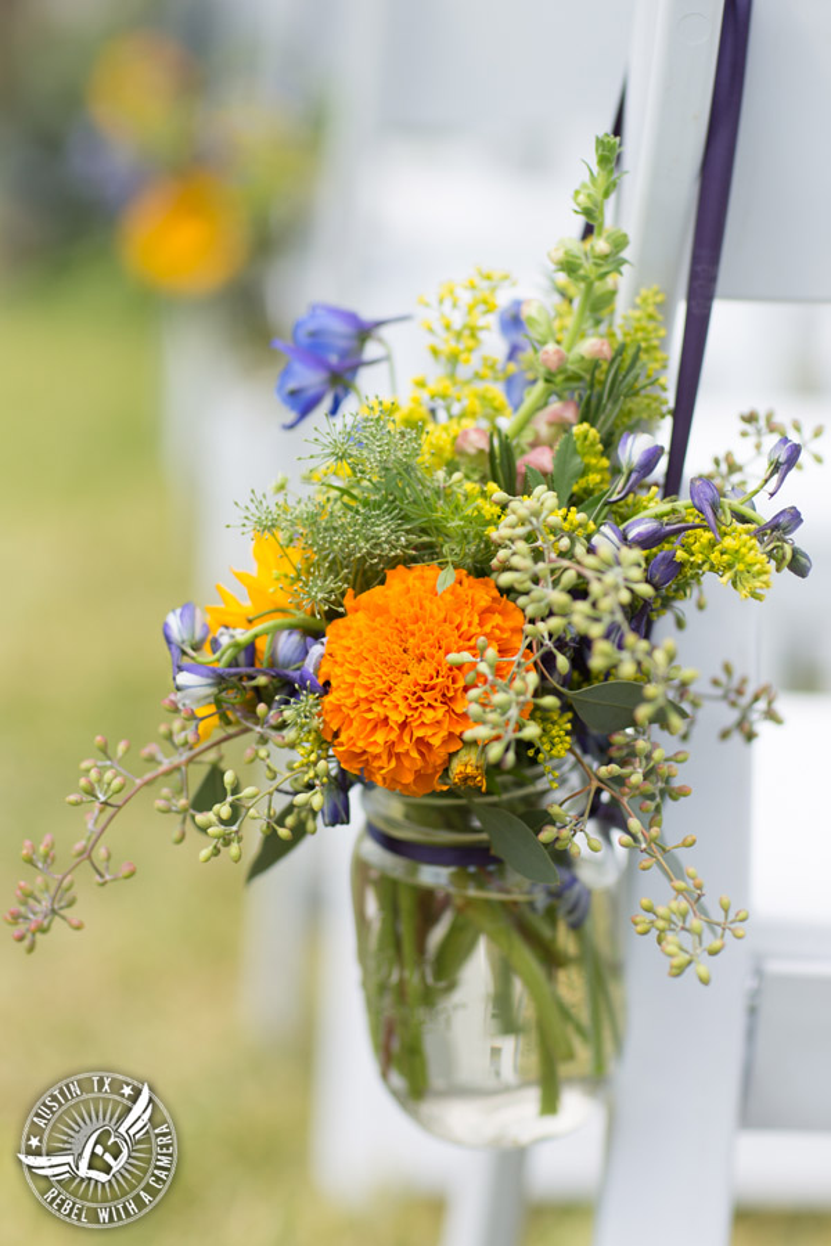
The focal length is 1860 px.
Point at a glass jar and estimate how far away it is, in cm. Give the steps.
Location: (485, 971)
Edge pixels: (424, 796), (543, 1137)
Size in pixels = √((543 - 424)² + (1137 - 796)²) = 361 px
True size ≈ 12.4 cm
Distance from the camera = focal length × true size / size in pixels = 1860 × 12.4 / 361 = 63.9 cm
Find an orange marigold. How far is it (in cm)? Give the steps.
Location: (410, 672)
Edge pixels: (363, 774), (457, 572)
Size in pixels = √((457 - 363)² + (774 - 572)²) = 223 px
True size ≈ 6.3 cm
Distance from the camera = focal length × true size / size in pixels = 1860 × 6.3 / 223 = 52.5 cm
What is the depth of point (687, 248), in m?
0.587
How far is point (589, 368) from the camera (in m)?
0.572
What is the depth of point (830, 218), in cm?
56.9
